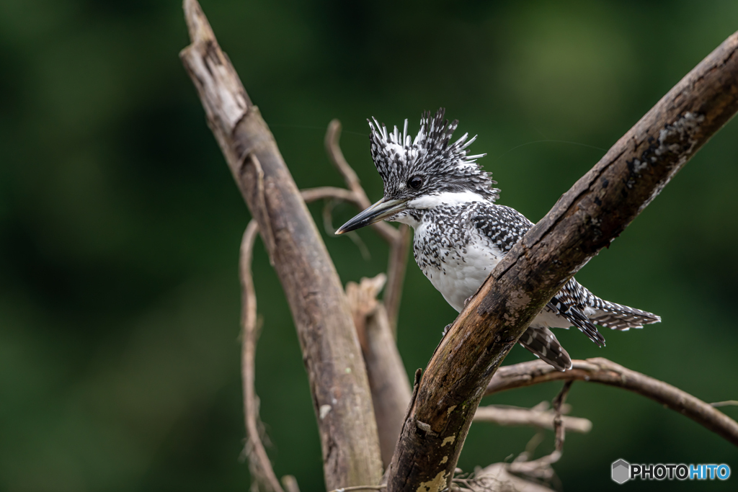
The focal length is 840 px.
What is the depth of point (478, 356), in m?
0.69
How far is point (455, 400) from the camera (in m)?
0.71
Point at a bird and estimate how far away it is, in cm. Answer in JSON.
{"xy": [470, 232], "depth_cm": 81.0}
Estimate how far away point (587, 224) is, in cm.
60.0
